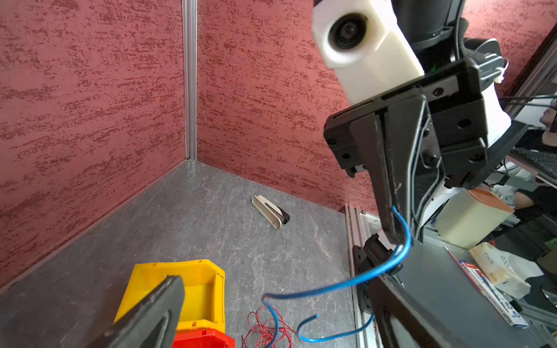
Straight-line distance, gripper fingertips to the yellow plastic bin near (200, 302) (metres)? That's about 0.435m.
